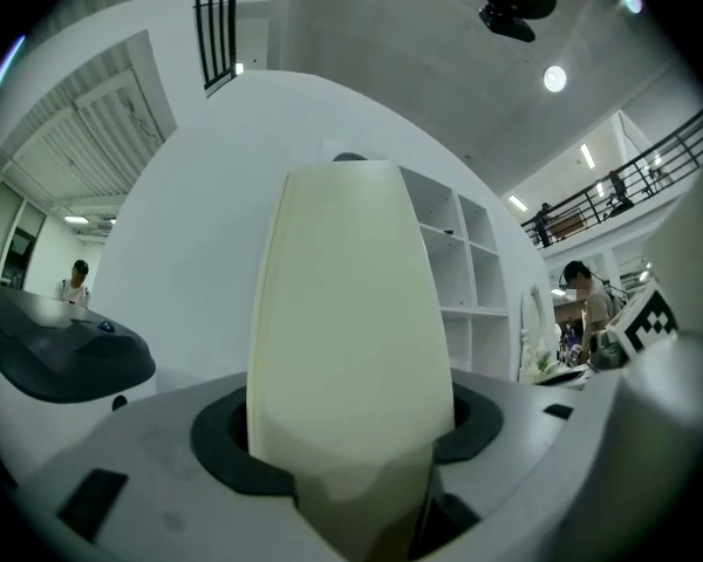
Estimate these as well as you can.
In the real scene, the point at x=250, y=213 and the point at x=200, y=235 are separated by 24.1 centimeters, point to point.
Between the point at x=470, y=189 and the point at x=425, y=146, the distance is 55.5 centimeters.
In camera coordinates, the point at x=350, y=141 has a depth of 100.5 centimeters.
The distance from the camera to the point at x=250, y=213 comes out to 70.0 centimeters.
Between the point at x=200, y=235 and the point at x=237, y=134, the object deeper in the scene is the point at x=237, y=134.
